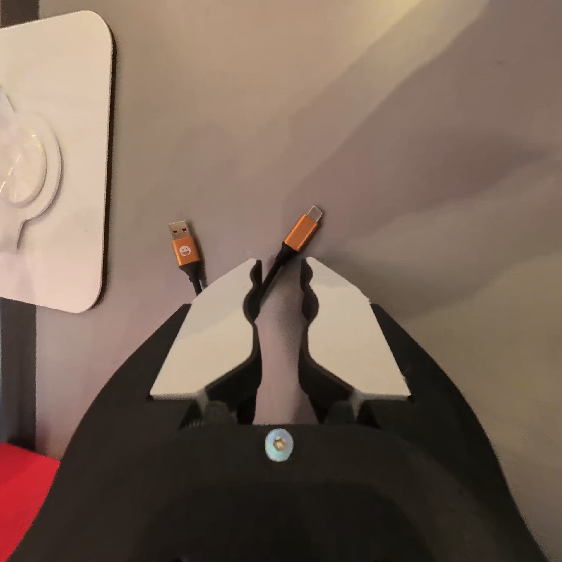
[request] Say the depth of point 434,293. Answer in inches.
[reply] 5.1 inches.
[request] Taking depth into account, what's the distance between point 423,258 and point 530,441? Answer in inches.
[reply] 4.2 inches.
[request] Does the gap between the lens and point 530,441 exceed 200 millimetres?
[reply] No.
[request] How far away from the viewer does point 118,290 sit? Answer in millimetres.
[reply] 186 millimetres.
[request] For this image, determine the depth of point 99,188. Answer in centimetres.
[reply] 17.9 centimetres.
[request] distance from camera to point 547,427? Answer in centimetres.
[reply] 11.9 centimetres.
